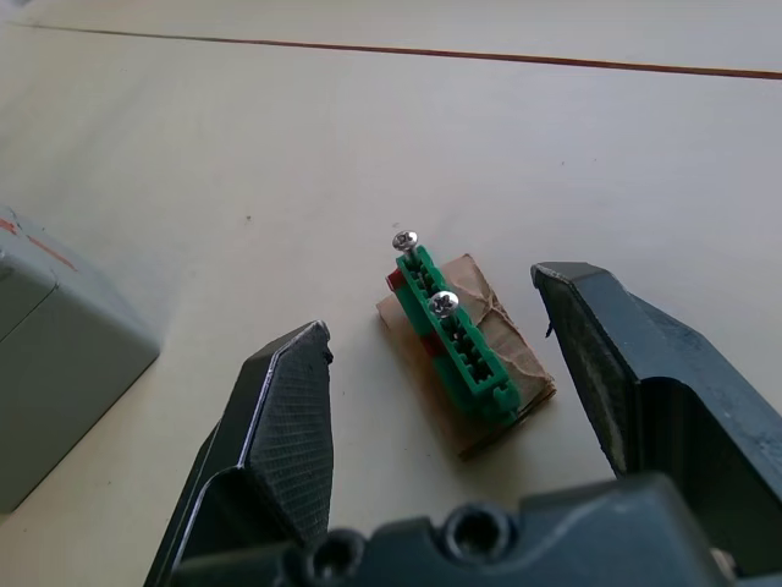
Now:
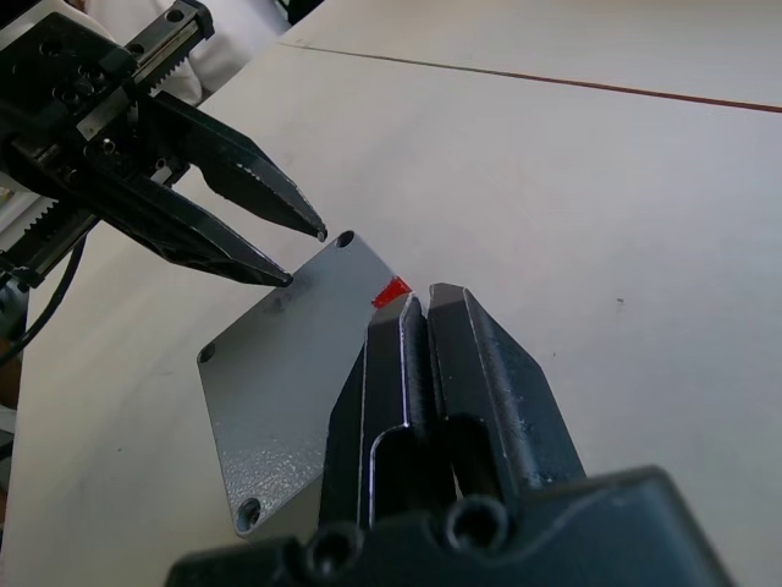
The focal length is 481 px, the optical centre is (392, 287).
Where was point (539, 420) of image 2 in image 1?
on the gripper
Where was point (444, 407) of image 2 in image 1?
on the gripper
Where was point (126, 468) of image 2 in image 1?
out of view
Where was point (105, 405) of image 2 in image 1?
out of view
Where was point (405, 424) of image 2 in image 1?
on the gripper
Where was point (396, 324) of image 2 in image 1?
on the gripper
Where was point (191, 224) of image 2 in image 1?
out of view
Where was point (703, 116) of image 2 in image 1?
out of view
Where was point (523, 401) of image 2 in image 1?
on the gripper
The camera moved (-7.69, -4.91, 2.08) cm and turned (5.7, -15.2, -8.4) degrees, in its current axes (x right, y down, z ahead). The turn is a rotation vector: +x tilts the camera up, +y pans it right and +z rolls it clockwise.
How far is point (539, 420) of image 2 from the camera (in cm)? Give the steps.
Same point in image 1: it moves with the camera, so can't triangulate
Depth by eye ≈ 6.3 cm
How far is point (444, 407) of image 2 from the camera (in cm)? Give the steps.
Same point in image 1: it moves with the camera, so can't triangulate
Depth by eye ≈ 6.5 cm
